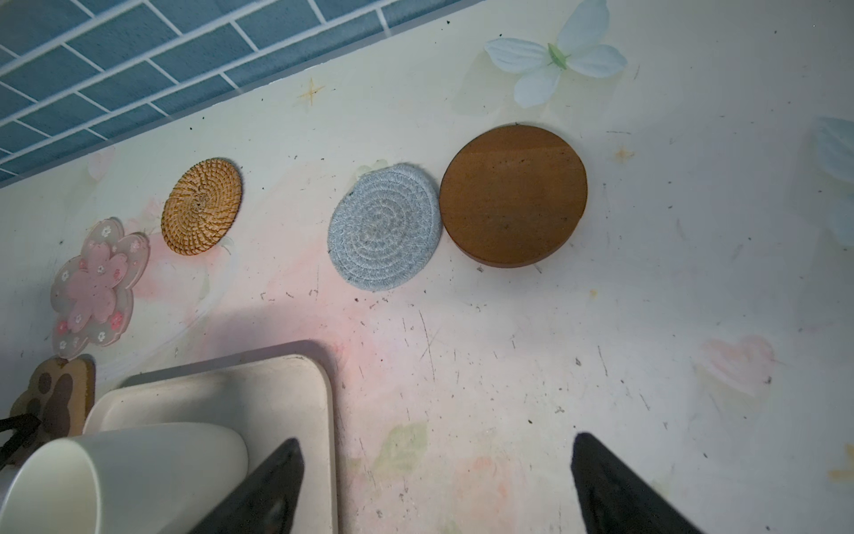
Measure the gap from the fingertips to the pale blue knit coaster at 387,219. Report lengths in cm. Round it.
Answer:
Around 20 centimeters.
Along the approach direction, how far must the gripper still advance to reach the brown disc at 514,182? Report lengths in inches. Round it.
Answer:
Around 7 inches.
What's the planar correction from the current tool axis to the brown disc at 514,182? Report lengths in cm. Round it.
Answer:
Right 7 centimeters and up 4 centimeters.
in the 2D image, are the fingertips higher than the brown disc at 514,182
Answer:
No.
